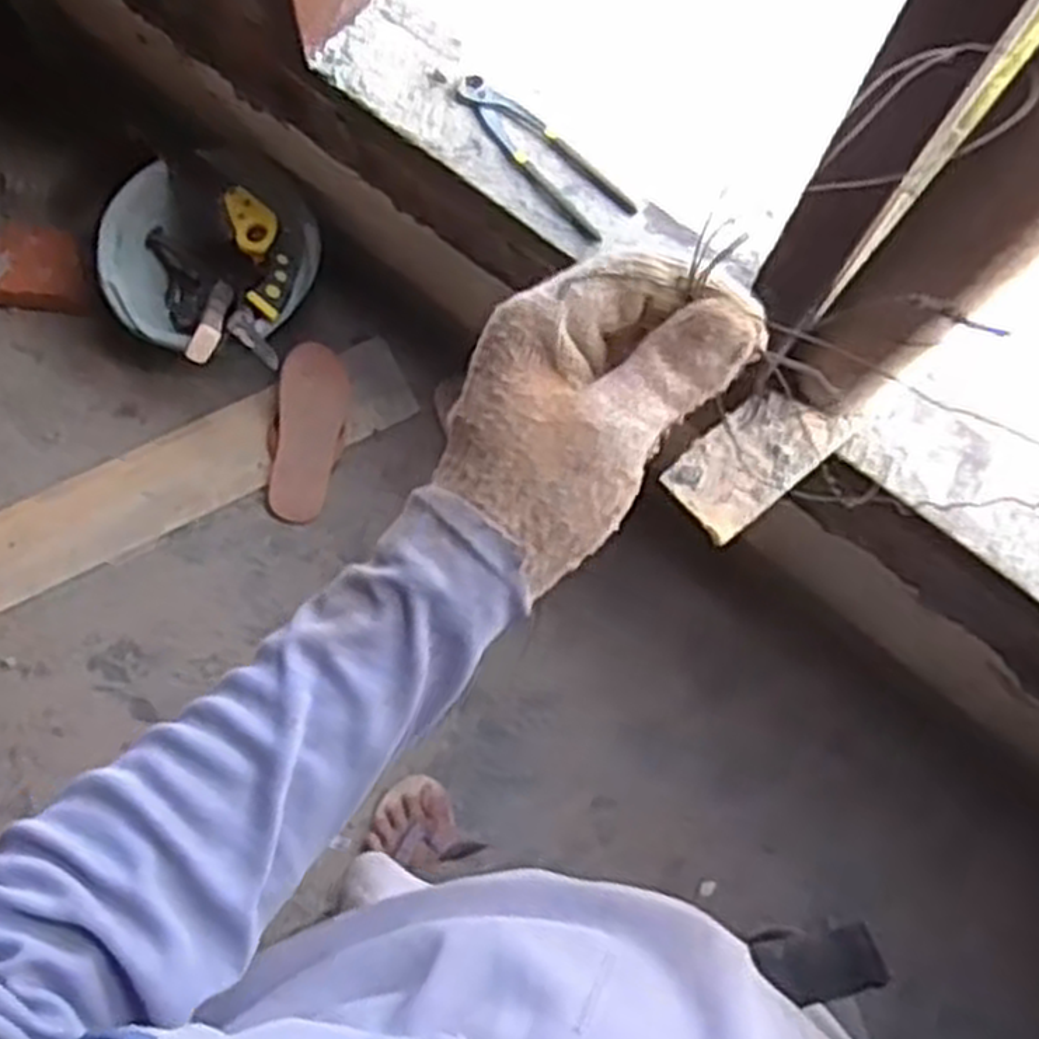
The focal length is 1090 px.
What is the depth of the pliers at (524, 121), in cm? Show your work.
Opposite edges: (474, 74), (628, 217)
Real size parallel to the image plane ~ 20.1 cm
Apparent size = sqrt((628 - 474)**2 + (217 - 74)**2) = 210 px
Depth = focal length * real size / apparent size = 1090 * 20.1 / 210 = 104.3 cm
